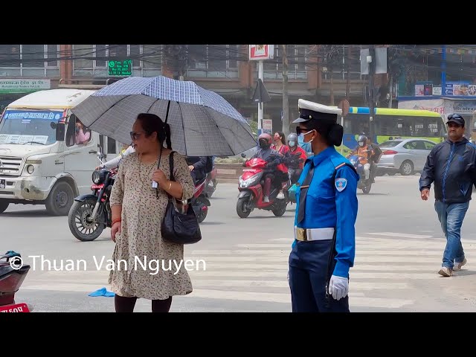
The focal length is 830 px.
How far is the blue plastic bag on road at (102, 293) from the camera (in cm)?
759.4
